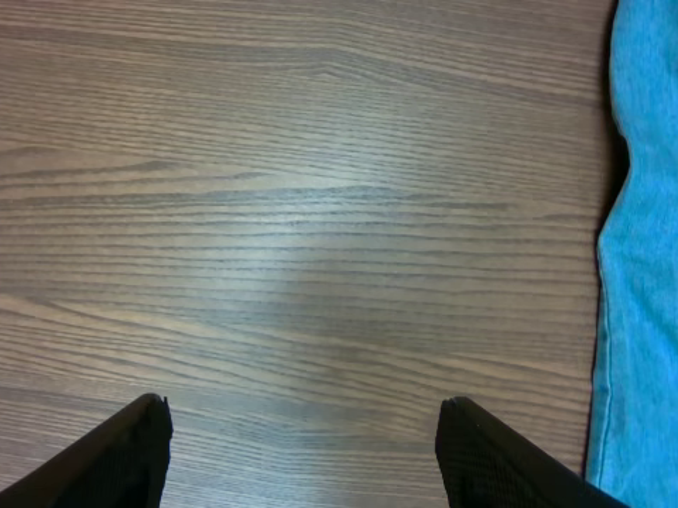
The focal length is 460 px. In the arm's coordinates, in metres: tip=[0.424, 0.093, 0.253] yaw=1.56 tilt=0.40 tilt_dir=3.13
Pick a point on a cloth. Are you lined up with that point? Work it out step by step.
Cloth: at (675, 397)
Spot straight below the gripper: (303, 288)
Gap right in the image ≈ 0.278 m
Gap up in the image ≈ -0.077 m
Image right, in the arm's axes = (cos(yaw), sin(yaw)) = (cos(1.56), sin(1.56)) = (0.011, 1.000)
Image up, in the arm's axes = (-sin(yaw), cos(yaw)) = (-1.000, 0.011)
Move = gap right * image right + gap up * image up = 0.278 * (0.011, 1.000) + (-0.077) * (-1.000, 0.011) = (0.080, 0.277) m
Target = tip + move = (0.424, 0.093) + (0.080, 0.277) = (0.504, 0.370) m
Distance to move = sqrt(0.080^2 + 0.277^2) = 0.288 m
Lined up (within 0.02 m)? 0.288 >= 0.02, so no
